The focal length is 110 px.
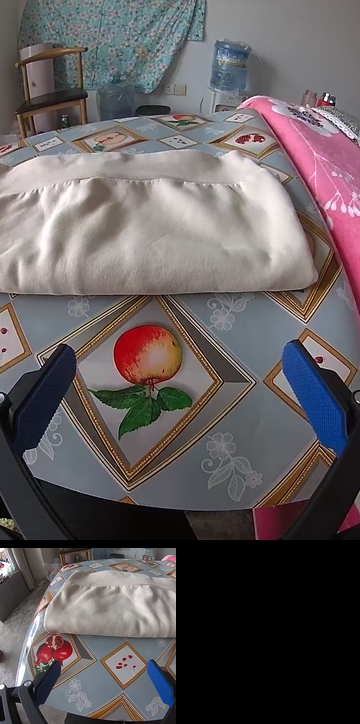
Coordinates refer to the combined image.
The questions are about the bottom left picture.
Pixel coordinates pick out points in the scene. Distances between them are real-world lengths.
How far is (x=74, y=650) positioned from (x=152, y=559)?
6.458ft

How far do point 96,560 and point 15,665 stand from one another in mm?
985

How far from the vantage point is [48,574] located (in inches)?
51.02

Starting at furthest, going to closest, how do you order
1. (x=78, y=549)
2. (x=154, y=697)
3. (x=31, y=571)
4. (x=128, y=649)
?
(x=31, y=571) > (x=78, y=549) > (x=128, y=649) > (x=154, y=697)

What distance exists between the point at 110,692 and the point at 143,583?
0.29 meters

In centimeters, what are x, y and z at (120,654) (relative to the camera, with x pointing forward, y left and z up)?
(19.5, -6.1, -3.5)

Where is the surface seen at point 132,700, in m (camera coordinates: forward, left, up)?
(0.146, -0.070, -0.111)

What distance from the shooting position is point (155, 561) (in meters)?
0.47

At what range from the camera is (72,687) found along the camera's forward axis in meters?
0.17

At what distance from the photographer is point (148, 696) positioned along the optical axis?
142 mm

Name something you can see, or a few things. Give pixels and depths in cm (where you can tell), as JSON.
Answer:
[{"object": "cream garment", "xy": [126, 606], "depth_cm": 23.1}, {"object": "grey fruit-print oilcloth", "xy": [120, 677], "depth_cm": 17.0}, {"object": "dark cabinet", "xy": [7, 595]}]

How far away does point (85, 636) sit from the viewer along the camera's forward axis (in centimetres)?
22.8

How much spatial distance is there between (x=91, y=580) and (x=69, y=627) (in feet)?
0.64

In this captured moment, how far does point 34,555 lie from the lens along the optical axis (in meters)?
1.10

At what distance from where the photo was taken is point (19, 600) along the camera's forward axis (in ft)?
3.84

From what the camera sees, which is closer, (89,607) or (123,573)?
(89,607)

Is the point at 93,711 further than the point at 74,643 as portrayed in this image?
No

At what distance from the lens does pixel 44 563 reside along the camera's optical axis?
1.12m
